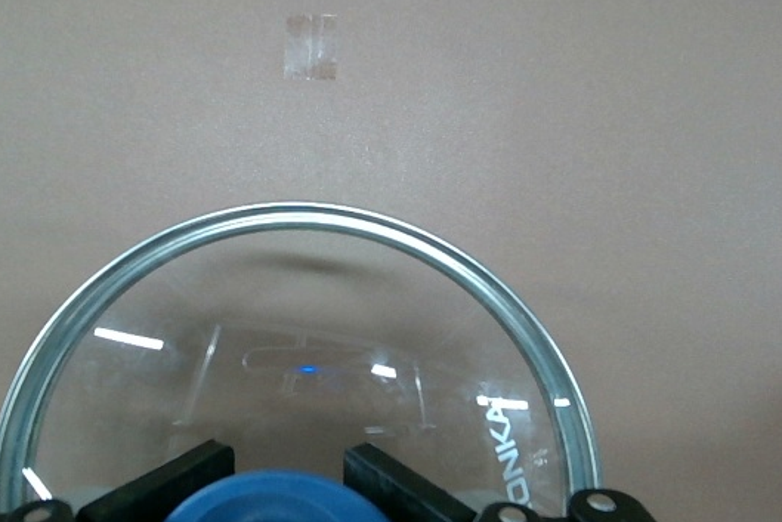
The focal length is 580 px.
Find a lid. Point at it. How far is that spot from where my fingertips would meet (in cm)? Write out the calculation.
Where the fingertips would meet: pixel (292, 446), depth ≈ 16.4 cm
Lid: pixel (286, 333), depth ≈ 25.9 cm
Ahead = object depth - fingertip depth = 25.9 - 16.4 = 9.5 cm
Right of the fingertips ≈ -0.9 cm
Down from the fingertips ≈ -1.5 cm
Total distance = sqrt(ahead^2 + right^2 + down^2) = sqrt(9.5^2 + (-0.9)^2 + (-1.5)^2) = 9.7 cm
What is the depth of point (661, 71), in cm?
26.5
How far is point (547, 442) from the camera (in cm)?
24.2
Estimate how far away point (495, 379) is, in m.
0.257
